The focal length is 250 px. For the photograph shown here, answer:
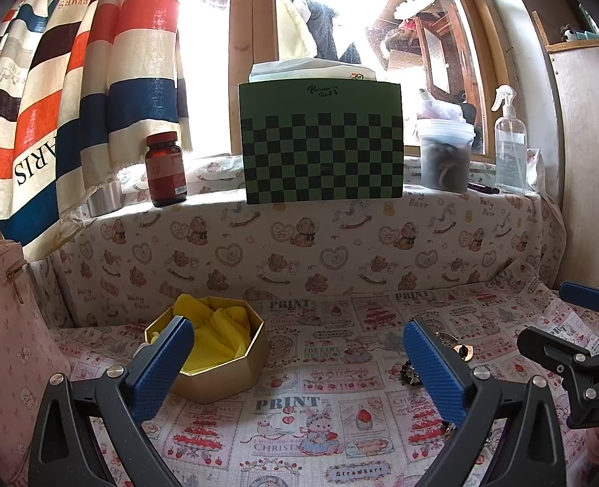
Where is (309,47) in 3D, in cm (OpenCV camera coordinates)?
(3.0, -53.2, 51.7)

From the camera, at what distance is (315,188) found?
256 millimetres

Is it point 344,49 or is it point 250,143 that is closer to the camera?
point 250,143

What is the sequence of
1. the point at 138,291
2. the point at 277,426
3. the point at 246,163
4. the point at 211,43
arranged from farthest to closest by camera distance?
the point at 211,43
the point at 138,291
the point at 246,163
the point at 277,426

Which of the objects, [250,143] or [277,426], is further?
[250,143]

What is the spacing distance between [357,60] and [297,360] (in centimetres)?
84.5

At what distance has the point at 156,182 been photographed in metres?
0.29

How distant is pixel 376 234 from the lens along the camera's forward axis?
30.0 cm

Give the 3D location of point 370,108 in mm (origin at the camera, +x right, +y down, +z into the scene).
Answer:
(74, -141, 223)

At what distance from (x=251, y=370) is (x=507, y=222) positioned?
16.53 inches

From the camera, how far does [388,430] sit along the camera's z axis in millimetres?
138

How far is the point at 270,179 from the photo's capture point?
251 mm

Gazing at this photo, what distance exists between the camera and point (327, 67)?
9.32 inches

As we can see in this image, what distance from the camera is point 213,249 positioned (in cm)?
30.2

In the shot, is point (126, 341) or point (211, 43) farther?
point (211, 43)

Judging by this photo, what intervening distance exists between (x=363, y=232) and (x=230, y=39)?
0.43m

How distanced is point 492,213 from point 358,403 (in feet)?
1.07

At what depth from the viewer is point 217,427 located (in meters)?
0.14

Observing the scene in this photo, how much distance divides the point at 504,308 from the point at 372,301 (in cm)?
20.0

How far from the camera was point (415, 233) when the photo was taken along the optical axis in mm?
300

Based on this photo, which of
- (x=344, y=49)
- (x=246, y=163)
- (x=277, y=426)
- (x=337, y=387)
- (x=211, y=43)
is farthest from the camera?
(x=344, y=49)

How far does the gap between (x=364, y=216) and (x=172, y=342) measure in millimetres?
255

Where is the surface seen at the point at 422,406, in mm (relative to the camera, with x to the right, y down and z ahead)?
(102, 134, 154)
